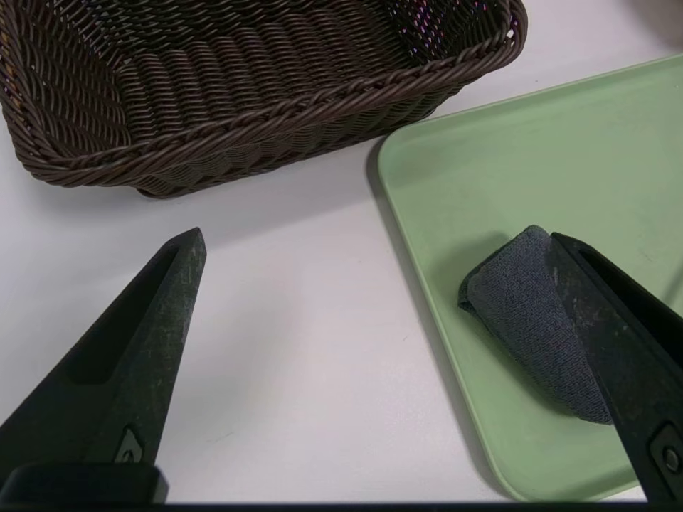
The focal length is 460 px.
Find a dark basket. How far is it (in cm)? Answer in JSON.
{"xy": [172, 94], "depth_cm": 35.6}
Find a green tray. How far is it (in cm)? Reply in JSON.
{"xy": [586, 158], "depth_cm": 34.4}
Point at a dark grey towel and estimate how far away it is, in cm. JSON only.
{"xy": [507, 292], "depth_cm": 25.7}
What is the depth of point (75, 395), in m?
0.070
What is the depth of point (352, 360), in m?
0.297
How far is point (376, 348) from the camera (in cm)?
29.9
